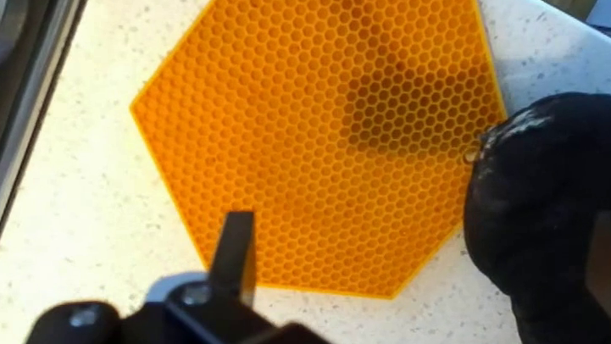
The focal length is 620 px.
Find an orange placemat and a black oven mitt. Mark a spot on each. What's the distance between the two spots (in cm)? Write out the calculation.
Orange placemat: pixel (318, 103), depth ≈ 29.3 cm
Black oven mitt: pixel (566, 167), depth ≈ 27.9 cm
Difference in the image plane ≈ 11.5 cm
Depth difference = 29.3 - 27.9 = 1.4 cm
Straight-line distance = sqrt(difference in the image plane^2 + depth difference^2) = sqrt(11.5^2 + 1.4^2) = 11.6 cm
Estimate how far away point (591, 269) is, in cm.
15.9
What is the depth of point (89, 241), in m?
0.309
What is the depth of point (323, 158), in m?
0.302
